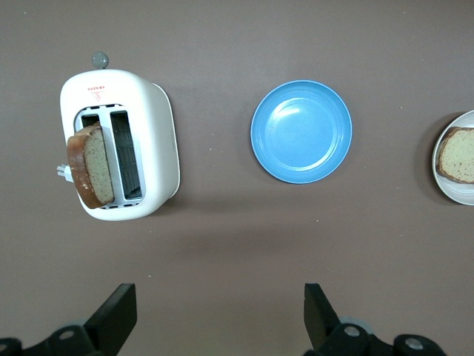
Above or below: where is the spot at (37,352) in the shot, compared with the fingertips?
Below.
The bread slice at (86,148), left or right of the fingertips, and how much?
Left 18 centimetres.
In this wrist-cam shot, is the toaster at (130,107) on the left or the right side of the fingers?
Left.
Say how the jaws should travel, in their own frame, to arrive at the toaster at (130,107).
Left 14 centimetres; up 14 centimetres; forward 26 centimetres.
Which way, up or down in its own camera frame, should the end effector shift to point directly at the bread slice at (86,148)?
Up.
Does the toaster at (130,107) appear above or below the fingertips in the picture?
Above.
